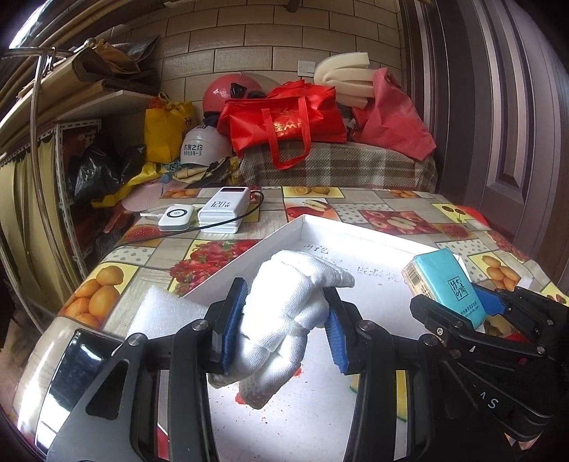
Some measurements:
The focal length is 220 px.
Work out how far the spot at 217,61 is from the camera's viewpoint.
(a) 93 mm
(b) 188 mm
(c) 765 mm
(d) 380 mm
c
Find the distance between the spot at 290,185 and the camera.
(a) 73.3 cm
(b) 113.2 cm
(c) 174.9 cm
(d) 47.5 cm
a
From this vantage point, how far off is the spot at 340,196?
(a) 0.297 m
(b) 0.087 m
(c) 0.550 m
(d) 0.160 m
c
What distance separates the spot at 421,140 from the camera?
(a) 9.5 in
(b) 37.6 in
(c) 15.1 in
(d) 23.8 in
d
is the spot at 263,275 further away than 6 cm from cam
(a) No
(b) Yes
b
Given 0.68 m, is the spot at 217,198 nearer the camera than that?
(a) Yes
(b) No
a
